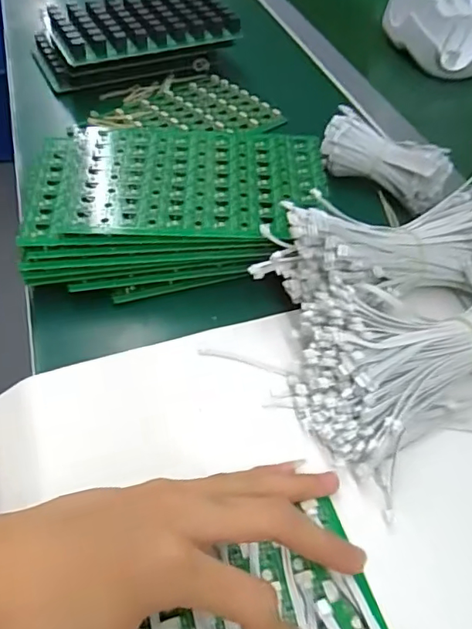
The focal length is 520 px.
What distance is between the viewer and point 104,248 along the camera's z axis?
344mm

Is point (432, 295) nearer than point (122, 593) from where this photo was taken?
No

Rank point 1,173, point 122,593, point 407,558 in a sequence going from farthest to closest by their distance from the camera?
1. point 1,173
2. point 407,558
3. point 122,593

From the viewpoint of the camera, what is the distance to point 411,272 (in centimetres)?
34.1

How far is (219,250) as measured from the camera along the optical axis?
1.150 ft

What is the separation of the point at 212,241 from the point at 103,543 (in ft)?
0.65

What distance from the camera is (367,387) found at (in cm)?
27.7

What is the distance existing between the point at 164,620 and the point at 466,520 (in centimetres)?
16.1

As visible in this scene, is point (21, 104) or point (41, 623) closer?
point (41, 623)

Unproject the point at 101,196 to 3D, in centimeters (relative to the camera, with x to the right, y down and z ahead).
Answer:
(-9.4, -8.2, 36.3)

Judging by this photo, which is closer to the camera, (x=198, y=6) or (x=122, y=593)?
(x=122, y=593)

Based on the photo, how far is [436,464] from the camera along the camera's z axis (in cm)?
29.1

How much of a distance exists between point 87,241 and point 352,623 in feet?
0.86

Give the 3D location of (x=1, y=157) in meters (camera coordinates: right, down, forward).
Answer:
(-0.745, -0.502, 1.656)

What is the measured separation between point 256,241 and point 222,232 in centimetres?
2.3

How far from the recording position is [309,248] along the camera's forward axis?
314 millimetres

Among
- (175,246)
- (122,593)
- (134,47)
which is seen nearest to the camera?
(122,593)

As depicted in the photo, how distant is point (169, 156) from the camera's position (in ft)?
1.29

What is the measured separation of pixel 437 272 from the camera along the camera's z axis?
0.35 metres

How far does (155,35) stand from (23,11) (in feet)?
0.80

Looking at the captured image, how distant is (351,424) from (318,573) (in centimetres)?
7.6

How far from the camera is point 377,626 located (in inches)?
9.20

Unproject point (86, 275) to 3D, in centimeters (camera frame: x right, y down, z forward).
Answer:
(-10.0, -2.7, 35.0)
